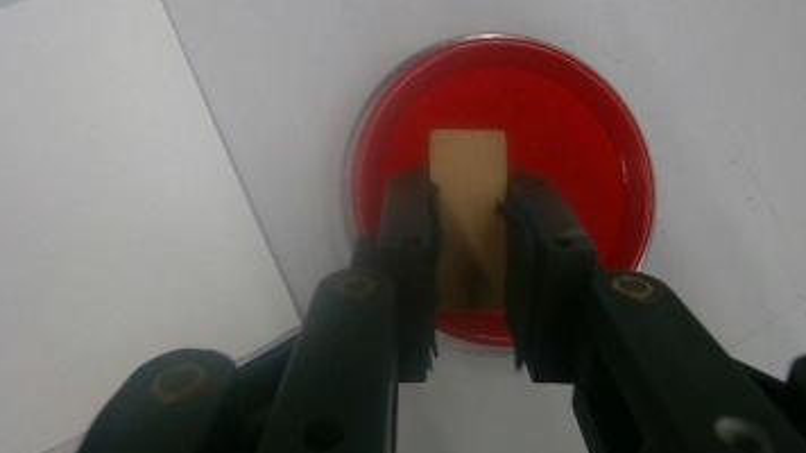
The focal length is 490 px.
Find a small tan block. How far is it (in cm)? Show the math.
Pixel: (467, 166)
Endpoints: (468, 130), (468, 309)
Apparent size = 309 - 130 = 179 px
Physical size ≈ 3.5 cm
Depth = focal length * physical size / apparent size = 490 * 3.5 / 179 = 9.6 cm
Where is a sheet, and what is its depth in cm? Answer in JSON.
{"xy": [69, 207], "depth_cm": 12.0}
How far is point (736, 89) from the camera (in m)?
0.147
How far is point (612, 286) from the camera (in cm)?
7.3
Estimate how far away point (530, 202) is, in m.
0.088
